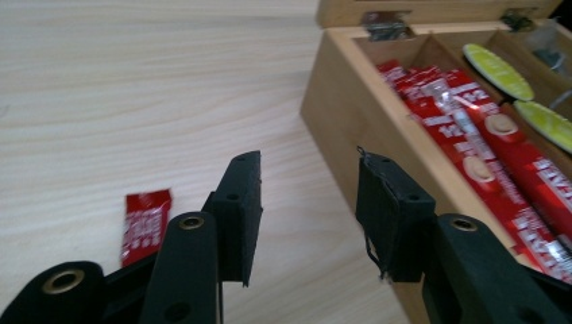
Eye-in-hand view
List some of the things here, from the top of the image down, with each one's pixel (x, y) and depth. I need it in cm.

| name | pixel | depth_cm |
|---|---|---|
| green lime slice | [495, 69] | 18.3 |
| red coffee packet | [390, 70] | 20.0 |
| red coffee packet | [408, 87] | 17.5 |
| wooden box | [347, 104] | 17.5 |
| green lime slice | [555, 127] | 16.0 |
| red coffee packet | [146, 213] | 15.2 |

